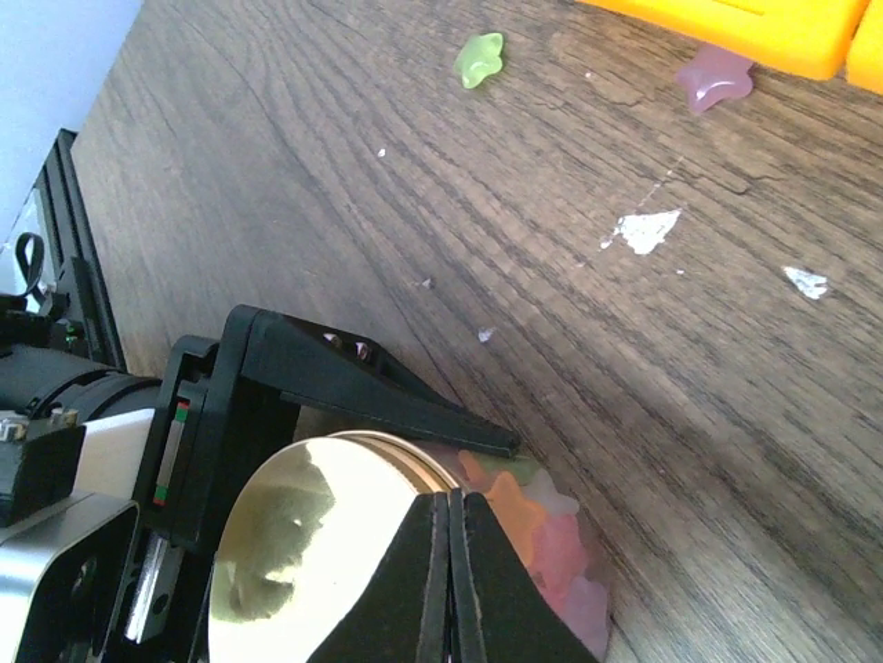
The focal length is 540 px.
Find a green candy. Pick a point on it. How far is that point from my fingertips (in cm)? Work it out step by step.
Where the fingertips would meet: pixel (447, 525), depth ≈ 9.5 cm
Green candy: pixel (479, 61), depth ≈ 19.7 cm
Ahead = object depth − fingertip depth = 19.7 − 9.5 = 10.2 cm
Right of the fingertips ≈ 1.3 cm
Down from the fingertips ≈ -13.3 cm
Distance = √(ahead² + right² + down²) = √(10.2² + 1.3² + (-13.3)²) = 16.8 cm
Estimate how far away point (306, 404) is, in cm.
15.2
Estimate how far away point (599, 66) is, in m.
0.17
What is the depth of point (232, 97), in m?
0.33
